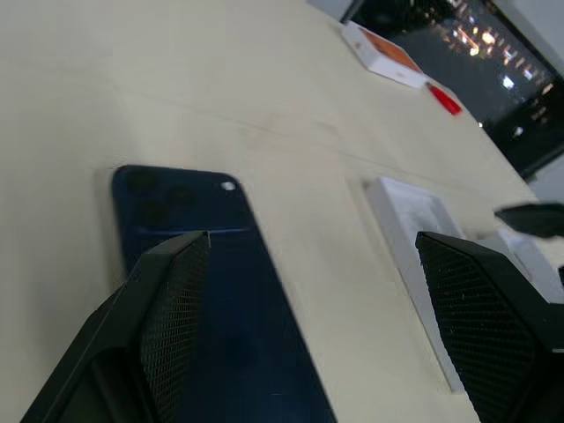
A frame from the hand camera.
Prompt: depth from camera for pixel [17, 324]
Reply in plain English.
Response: Estimated at 12.1 cm.

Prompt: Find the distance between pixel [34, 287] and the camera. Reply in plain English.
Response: Looks like 13.0 cm.

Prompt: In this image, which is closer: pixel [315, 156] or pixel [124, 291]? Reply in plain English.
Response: Pixel [124, 291], it seems.

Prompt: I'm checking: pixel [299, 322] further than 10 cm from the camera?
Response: yes

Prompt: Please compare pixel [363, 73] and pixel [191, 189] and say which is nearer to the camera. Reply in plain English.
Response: Pixel [191, 189] is in front.

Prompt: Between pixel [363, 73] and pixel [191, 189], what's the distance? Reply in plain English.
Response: Estimated: 45.9 cm.

